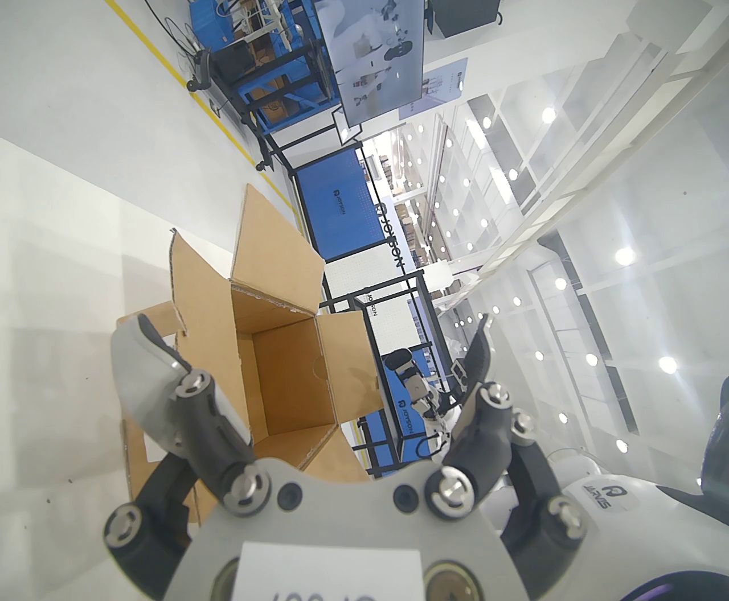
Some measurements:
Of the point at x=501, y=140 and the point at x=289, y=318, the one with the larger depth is the point at x=501, y=140.
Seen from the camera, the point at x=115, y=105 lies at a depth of 1.20 metres.
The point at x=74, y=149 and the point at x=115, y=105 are 0.43 metres apart.
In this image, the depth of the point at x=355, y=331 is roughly 0.59 metres.
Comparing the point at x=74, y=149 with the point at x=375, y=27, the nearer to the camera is the point at x=74, y=149.
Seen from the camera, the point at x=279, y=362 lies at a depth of 0.53 metres.
